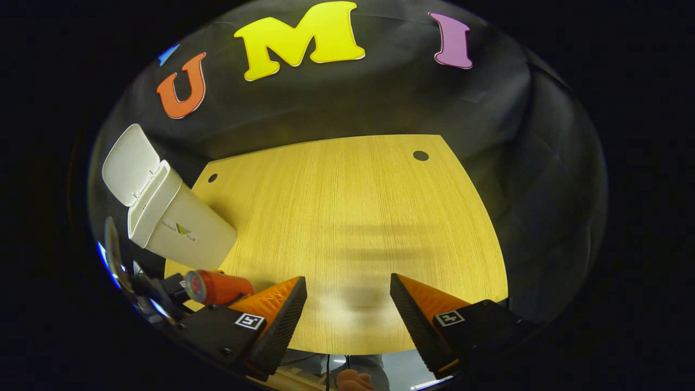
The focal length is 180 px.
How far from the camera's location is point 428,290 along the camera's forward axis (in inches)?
4.21

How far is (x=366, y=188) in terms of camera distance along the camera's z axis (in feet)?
1.56

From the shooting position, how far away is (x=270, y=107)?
45.1 cm

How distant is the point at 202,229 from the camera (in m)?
0.29

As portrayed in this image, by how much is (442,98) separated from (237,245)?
820 mm

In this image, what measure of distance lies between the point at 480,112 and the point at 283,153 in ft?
2.58

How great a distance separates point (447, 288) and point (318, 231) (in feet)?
1.10

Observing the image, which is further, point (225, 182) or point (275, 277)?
point (225, 182)

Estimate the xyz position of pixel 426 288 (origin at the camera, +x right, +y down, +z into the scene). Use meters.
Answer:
(0.062, 0.079, 0.112)

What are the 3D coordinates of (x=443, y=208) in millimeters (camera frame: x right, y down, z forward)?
(250, 26, 410)

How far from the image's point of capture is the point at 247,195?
0.50 meters

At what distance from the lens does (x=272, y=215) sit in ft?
1.47

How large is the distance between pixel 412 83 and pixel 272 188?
580mm

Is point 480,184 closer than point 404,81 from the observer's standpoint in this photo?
No

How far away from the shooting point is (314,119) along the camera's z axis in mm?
524

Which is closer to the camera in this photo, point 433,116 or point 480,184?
point 433,116

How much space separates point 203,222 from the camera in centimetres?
29.4
